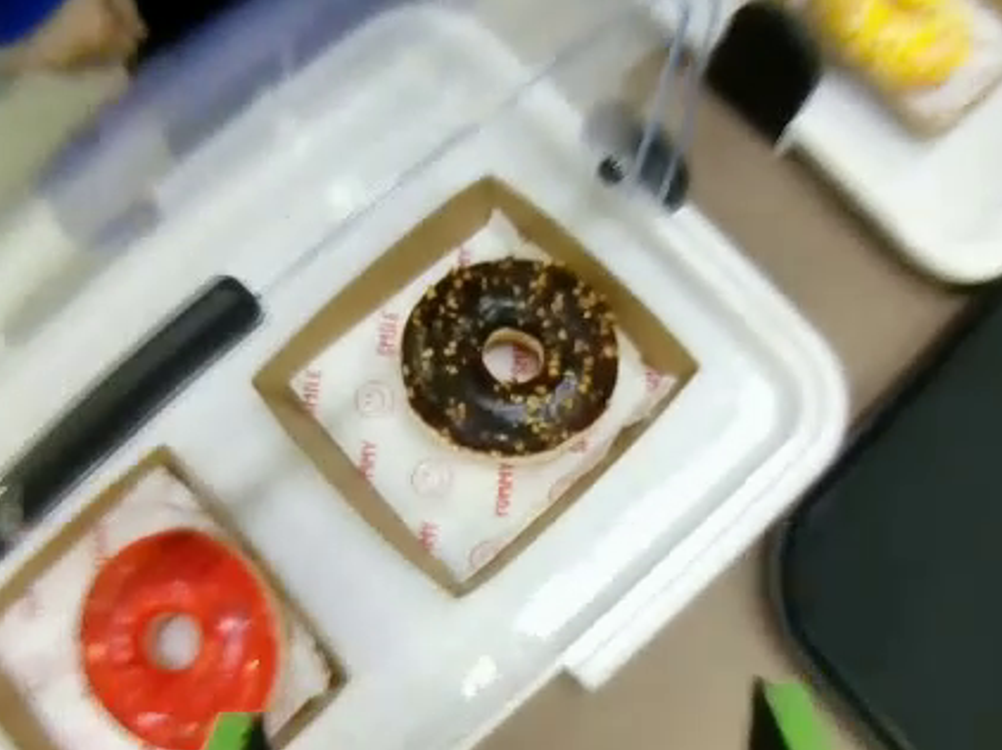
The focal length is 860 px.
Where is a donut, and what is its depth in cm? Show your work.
Position in the image: (533, 304)
Opposite edges: (401, 369), (616, 347)
Size in pixels = √((616 - 401)² + (369 - 347)²) = 216 px
Actual size ≈ 9.0 cm
Distance from the camera = focal length · actual size / size in pixels = 860 · 9.0 / 216 = 35.8 cm
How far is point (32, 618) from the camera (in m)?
0.364
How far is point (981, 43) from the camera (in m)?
0.398
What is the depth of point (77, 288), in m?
0.208
